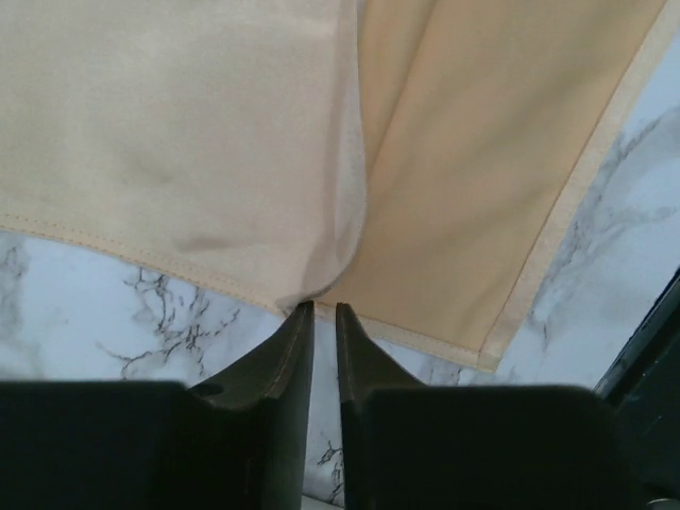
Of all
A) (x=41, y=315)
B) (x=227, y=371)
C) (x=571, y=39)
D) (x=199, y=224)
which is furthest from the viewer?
(x=41, y=315)

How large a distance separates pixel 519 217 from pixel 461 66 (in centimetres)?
6.1

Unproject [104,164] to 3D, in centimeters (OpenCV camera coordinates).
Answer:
(-9.6, -3.9, 16.7)

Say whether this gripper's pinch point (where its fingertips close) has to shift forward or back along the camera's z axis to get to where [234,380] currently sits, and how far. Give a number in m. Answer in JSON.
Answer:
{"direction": "back", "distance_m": 0.069}

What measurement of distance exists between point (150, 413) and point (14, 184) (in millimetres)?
190

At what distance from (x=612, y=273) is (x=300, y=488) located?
0.146 metres

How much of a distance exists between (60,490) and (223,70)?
0.151 metres

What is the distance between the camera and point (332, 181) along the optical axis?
16.3cm

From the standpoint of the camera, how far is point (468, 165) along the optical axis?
0.158 m

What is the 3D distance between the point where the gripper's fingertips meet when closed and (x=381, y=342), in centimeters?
4.9

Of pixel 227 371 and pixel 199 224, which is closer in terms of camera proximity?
pixel 227 371

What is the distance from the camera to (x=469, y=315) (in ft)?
0.591

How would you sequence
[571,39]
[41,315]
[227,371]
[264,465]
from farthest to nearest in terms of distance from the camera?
[41,315], [571,39], [227,371], [264,465]

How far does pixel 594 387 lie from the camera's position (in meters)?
0.189

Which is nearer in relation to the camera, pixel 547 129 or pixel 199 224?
pixel 547 129

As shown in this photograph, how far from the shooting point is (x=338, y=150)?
6.24 inches

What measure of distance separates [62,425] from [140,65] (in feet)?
0.516

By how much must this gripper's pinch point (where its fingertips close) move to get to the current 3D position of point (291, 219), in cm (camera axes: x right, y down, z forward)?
(-1.4, -3.5, 2.1)

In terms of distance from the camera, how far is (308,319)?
0.128 m

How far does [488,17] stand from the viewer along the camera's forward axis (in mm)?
140

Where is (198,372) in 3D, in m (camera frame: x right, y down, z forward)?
(-0.070, 0.054, 0.200)

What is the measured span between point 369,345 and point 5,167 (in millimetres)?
172

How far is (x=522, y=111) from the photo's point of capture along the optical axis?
0.150m

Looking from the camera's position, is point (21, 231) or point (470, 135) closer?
point (470, 135)

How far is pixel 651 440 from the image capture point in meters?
0.197

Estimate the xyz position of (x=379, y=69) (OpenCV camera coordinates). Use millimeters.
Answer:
(13, -68, 148)

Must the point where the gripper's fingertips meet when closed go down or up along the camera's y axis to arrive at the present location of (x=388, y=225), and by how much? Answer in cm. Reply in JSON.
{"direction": "up", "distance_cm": 3.3}
